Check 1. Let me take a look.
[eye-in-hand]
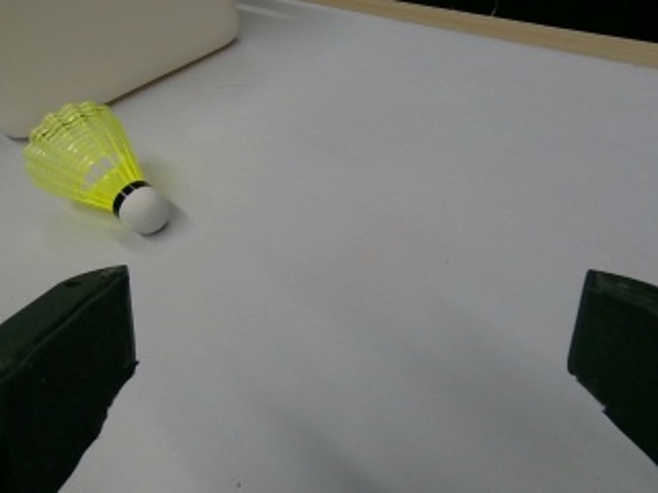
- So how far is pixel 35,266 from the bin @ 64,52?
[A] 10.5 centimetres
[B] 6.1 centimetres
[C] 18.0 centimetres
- [C]
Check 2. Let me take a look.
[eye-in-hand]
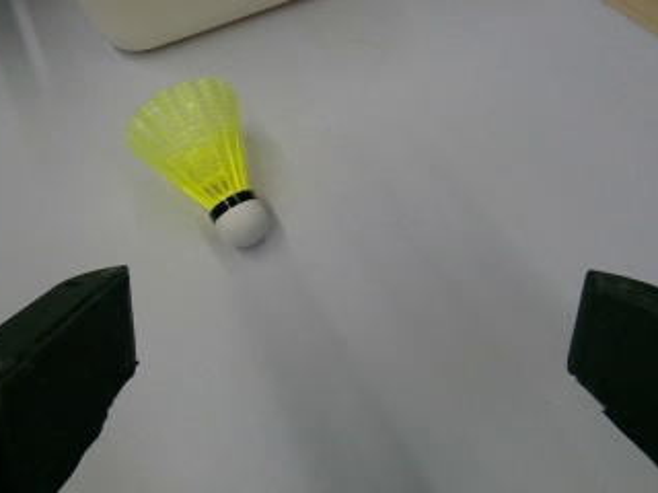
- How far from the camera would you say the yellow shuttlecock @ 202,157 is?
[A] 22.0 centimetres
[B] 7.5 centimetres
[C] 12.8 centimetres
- [A]
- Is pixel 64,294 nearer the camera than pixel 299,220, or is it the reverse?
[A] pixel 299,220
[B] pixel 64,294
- [B]
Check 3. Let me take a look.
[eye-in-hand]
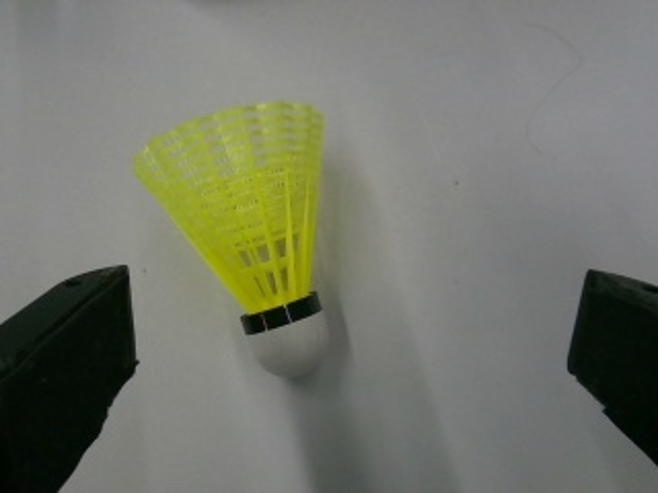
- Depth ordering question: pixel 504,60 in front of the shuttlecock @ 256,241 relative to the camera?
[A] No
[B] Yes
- [A]
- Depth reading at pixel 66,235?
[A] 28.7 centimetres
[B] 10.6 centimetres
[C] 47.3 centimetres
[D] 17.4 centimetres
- [D]
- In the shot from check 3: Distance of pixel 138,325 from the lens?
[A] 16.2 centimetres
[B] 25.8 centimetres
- [A]
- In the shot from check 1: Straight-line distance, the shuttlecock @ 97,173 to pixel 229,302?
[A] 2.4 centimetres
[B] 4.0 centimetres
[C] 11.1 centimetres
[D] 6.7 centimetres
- [C]
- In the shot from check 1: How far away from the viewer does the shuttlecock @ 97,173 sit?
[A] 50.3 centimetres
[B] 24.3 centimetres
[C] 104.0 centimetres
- [B]
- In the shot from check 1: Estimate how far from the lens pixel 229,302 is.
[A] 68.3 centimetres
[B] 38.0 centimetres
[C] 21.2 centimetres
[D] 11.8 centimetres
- [C]
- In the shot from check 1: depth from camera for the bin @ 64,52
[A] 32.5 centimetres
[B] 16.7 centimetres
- [A]
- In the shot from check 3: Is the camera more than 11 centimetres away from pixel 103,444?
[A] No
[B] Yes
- [B]
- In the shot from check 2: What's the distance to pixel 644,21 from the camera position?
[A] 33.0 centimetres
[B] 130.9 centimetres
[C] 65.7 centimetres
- [A]
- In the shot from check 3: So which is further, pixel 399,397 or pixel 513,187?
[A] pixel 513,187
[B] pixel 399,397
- [A]
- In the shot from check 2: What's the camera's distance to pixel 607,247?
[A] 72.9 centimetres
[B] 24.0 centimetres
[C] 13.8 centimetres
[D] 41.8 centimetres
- [B]
